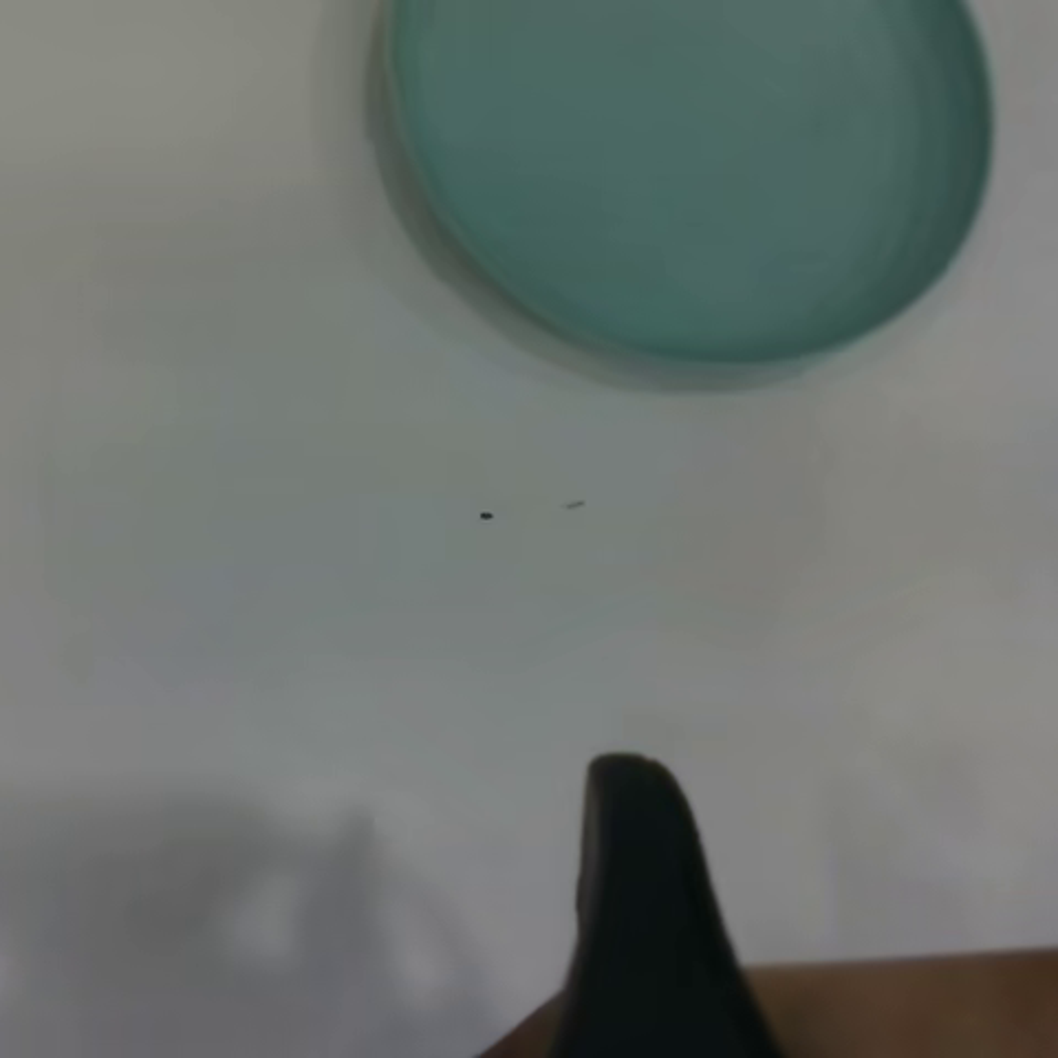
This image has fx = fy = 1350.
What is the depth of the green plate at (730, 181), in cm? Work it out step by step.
Actual size ≈ 18.1 cm
Edges: (422, 181), (984, 181)
Apparent size = 984 − 422 = 562 px
Distance = focal length × actual size / apparent size = 1350 × 18.1 / 562 = 43.5 cm
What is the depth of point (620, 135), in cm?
43.6
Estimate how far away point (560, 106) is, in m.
0.435
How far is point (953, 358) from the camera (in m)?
0.441
